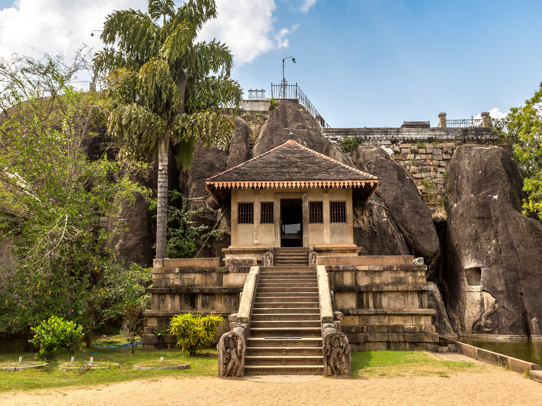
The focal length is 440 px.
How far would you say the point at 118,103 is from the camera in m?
16.0

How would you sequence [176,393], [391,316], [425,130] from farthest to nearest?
[425,130]
[391,316]
[176,393]

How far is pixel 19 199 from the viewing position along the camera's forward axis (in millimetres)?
11677

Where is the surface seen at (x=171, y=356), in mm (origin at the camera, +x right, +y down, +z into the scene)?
(-2377, 3672, 10670)

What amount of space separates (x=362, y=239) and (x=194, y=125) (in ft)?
28.0

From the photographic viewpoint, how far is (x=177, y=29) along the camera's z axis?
50.2 ft

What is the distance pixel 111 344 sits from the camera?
1359 centimetres

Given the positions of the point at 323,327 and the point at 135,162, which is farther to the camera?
the point at 135,162

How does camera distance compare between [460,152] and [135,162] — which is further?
[460,152]

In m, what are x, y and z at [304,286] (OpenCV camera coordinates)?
(0.91, 2.25, 11.86)

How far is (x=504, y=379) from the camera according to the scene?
802cm

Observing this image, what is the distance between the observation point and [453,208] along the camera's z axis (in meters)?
21.8

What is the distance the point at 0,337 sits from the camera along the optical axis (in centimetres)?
1394

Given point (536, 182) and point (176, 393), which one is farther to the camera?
point (536, 182)

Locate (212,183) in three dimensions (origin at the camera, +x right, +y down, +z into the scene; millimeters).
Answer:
(-2012, -689, 15432)

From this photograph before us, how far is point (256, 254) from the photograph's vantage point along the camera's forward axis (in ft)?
52.1

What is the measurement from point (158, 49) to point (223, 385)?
41.8 ft

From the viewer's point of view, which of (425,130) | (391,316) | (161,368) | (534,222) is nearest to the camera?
(161,368)

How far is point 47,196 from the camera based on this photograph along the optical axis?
11742 mm

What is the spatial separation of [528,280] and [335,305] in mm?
11513

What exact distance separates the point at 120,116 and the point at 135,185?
101 inches

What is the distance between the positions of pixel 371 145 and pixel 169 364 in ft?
58.4

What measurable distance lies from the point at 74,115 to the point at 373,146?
1468 centimetres
